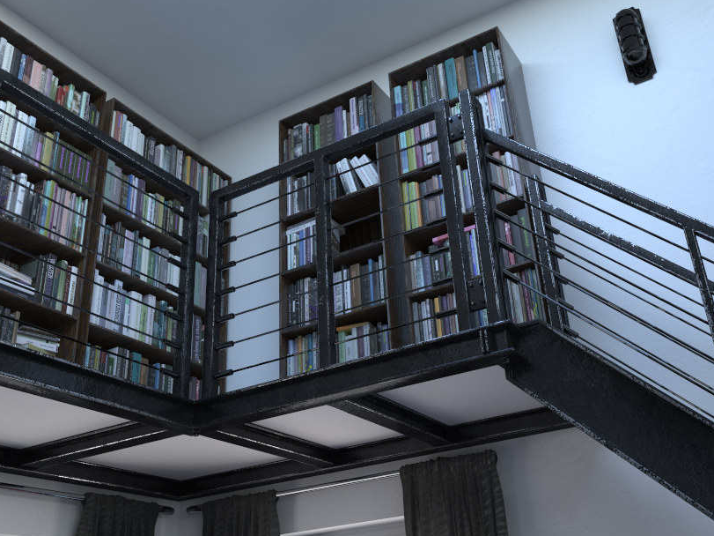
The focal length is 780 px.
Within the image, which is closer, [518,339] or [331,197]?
[518,339]

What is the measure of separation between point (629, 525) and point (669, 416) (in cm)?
93

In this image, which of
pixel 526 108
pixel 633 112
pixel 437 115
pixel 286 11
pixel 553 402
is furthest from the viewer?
pixel 286 11

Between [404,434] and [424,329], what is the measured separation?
43 centimetres

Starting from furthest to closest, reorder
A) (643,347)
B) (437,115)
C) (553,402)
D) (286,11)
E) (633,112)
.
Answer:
(286,11)
(633,112)
(643,347)
(437,115)
(553,402)

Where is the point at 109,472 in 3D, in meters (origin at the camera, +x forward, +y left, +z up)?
(3.42, 1.07, -0.88)

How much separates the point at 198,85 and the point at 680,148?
2.51 metres

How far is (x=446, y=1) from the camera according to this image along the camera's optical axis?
3772mm

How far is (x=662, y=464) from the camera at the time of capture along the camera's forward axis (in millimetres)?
1891

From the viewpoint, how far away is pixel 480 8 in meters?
3.82

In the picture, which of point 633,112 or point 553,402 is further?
point 633,112

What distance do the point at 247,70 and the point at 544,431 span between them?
8.02 feet

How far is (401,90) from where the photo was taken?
3.62m

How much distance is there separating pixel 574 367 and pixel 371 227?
179 centimetres

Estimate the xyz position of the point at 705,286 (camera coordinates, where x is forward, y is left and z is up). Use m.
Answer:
(1.97, -0.89, -0.05)

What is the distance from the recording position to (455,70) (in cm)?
349

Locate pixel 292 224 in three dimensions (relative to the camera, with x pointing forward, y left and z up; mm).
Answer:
(3726, 305, 208)

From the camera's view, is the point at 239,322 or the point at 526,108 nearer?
the point at 526,108

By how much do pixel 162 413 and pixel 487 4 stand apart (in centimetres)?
250

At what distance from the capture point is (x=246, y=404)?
2.57 metres

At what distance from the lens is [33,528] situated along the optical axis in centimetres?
309

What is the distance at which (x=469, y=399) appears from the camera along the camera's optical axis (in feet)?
9.08

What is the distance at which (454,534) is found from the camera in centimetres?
290
